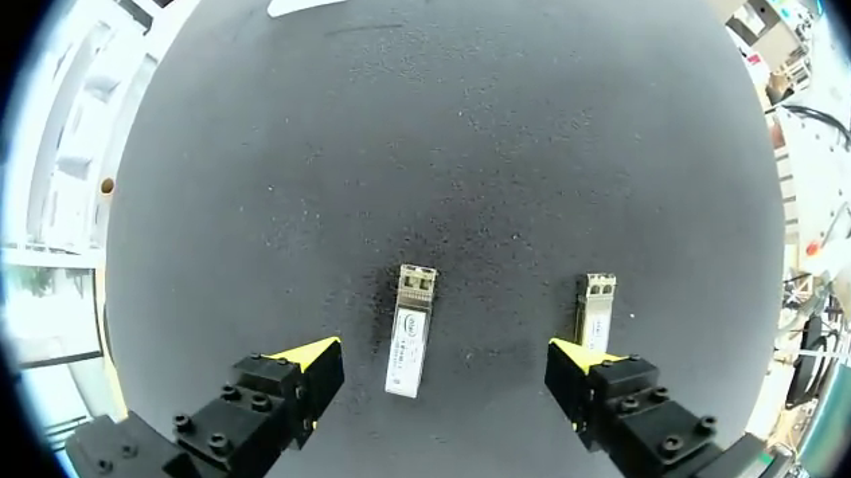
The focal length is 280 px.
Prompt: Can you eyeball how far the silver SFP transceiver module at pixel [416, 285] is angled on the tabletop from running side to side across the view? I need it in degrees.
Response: 80

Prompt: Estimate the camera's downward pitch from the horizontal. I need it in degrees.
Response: 82

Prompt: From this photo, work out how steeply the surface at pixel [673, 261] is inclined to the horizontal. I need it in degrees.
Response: 0

